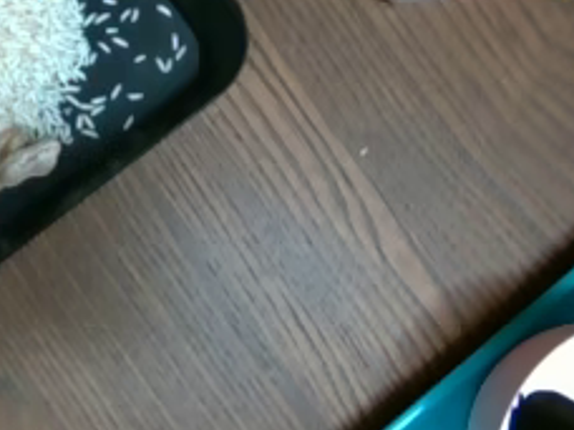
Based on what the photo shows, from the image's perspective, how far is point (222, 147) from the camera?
1.068 feet

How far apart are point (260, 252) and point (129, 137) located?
0.069 meters

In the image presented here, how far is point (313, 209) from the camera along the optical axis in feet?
1.103

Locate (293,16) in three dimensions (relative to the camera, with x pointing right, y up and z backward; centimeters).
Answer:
(0.2, 8.0, -33.1)

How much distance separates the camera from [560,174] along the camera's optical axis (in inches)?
14.29

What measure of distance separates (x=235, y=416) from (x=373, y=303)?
0.071 m

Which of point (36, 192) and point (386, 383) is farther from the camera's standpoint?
point (386, 383)

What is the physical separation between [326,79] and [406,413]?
0.437ft

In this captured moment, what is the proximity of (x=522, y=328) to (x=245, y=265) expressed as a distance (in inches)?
4.37

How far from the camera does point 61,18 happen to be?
11.78 inches

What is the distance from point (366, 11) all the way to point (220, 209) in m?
0.100

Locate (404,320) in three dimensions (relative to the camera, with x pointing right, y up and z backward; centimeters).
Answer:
(4.4, -4.1, -34.8)

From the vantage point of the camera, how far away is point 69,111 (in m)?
0.304

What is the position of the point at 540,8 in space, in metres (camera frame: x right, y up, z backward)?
(0.102, 0.086, -0.358)

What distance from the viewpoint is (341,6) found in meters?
0.336

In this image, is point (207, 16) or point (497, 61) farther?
point (497, 61)

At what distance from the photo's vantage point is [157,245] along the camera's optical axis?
32.0cm

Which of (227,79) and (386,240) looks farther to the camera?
(386,240)

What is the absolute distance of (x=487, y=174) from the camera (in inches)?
13.96

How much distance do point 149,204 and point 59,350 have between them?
0.066 meters

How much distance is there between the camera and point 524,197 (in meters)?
0.359
